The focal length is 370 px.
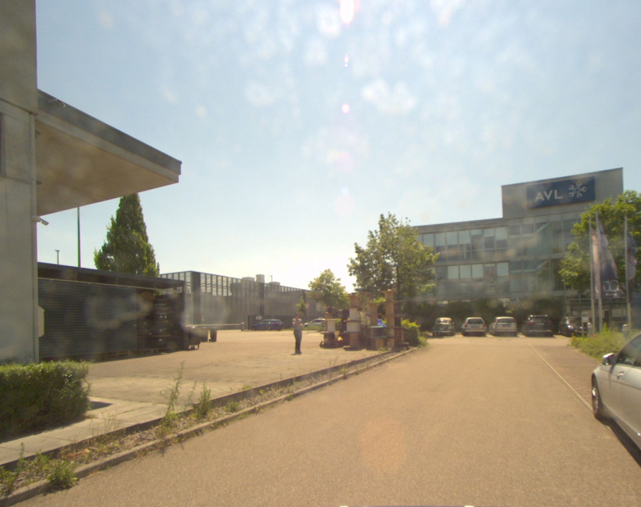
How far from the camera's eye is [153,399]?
739cm

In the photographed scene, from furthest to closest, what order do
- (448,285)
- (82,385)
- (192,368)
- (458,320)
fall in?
(448,285)
(458,320)
(192,368)
(82,385)

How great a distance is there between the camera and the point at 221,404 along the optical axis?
6.28m

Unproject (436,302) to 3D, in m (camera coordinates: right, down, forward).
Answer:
(12.38, 5.15, 38.16)

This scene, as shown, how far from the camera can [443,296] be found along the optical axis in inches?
1499

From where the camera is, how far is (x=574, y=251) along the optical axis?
27733 millimetres

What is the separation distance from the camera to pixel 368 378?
10.3m

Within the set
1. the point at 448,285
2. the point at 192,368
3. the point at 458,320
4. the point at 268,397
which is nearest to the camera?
the point at 268,397

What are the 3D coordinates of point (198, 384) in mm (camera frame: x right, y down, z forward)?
(-3015, 3254, 9035)

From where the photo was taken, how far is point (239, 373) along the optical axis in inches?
418

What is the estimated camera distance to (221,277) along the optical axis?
205 ft

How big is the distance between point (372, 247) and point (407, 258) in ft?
11.8

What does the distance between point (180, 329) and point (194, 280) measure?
131 feet

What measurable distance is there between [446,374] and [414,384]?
1.94 metres

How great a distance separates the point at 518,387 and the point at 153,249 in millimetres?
21643

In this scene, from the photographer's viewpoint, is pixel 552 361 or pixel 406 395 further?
pixel 552 361

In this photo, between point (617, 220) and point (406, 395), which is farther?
point (617, 220)

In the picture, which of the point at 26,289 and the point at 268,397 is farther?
the point at 268,397

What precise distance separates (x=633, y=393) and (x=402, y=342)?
14.9 m

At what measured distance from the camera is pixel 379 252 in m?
32.3

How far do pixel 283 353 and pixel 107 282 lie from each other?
7.91m

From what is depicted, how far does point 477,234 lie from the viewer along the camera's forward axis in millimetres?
38194

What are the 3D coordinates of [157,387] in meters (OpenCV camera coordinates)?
(-3.90, 3.23, 8.80)
